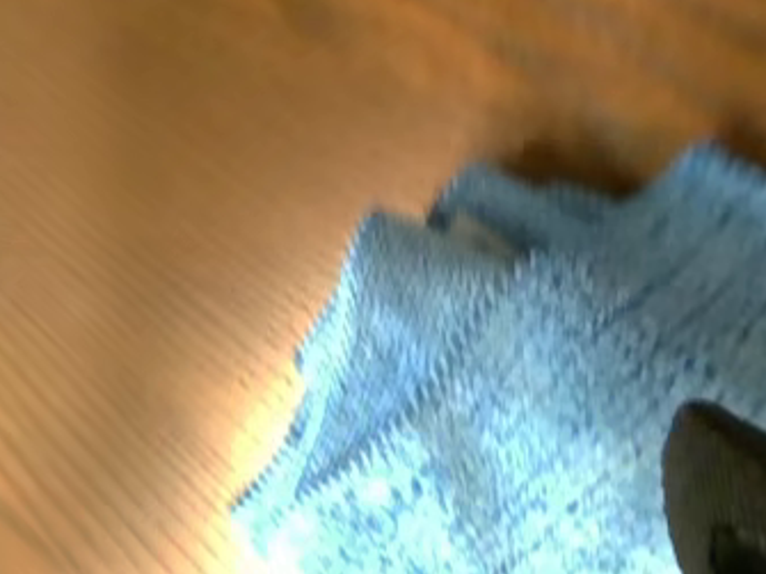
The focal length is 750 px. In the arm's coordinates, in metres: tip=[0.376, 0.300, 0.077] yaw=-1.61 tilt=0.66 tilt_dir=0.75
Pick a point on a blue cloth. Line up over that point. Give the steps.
Blue cloth: at (536, 319)
Where the gripper would land: (415, 381)
Offset right in the picture ≈ 0.021 m
Offset up in the picture ≈ 0.013 m
Picture right, in the arm's axes = (cos(yaw), sin(yaw)) = (cos(-1.61), sin(-1.61)) = (-0.039, -0.999)
Picture up, in the arm's axes = (-sin(yaw), cos(yaw)) = (0.999, -0.039)
Move = offset right × picture right + offset up × picture up = 0.021 × (-0.039, -0.999) + 0.013 × (0.999, -0.039) = (0.012, -0.021) m
Target = tip + move = (0.376, 0.300) + (0.012, -0.021) = (0.388, 0.279) m
Length of the move = √(0.012² + (-0.021)²) = 0.024 m
Lined up before the move (within 0.02 m)? 0.024 ≥ 0.02, so no
